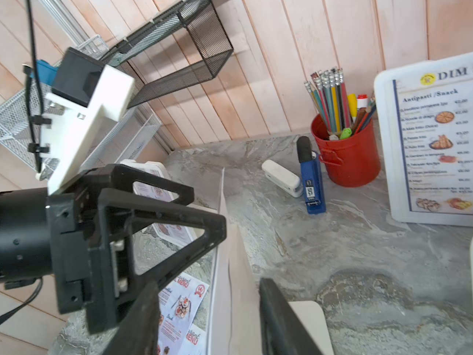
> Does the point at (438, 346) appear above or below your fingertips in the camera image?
below
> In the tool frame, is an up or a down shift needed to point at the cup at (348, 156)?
down
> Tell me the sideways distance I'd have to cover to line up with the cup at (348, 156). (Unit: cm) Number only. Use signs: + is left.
-23.0
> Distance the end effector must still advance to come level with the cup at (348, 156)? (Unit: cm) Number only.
31.4
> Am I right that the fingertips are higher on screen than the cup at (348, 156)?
no
